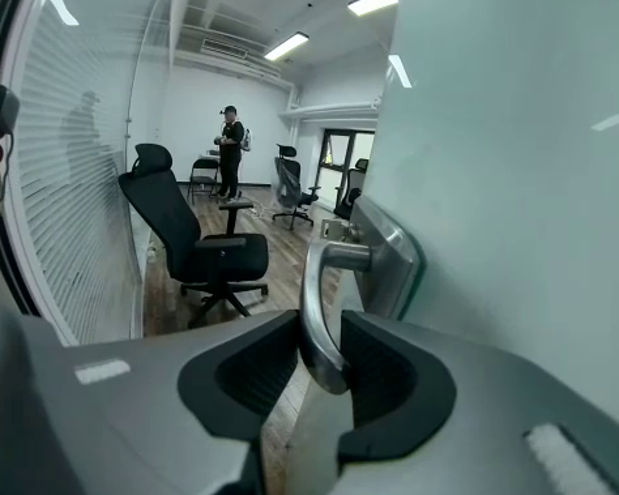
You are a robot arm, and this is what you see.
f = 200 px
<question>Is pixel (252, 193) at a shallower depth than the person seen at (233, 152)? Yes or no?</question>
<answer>No.</answer>
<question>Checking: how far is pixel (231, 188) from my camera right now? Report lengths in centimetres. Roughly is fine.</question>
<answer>Somewhere near 312 centimetres.</answer>
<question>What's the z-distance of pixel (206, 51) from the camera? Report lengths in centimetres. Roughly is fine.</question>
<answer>Somewhere near 210 centimetres.</answer>
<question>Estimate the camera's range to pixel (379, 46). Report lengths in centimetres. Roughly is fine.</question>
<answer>About 194 centimetres from the camera.</answer>
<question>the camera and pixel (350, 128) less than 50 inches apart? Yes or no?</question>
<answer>No.</answer>
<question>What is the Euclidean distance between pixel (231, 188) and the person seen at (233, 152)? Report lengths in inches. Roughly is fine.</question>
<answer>My estimate is 24 inches.</answer>
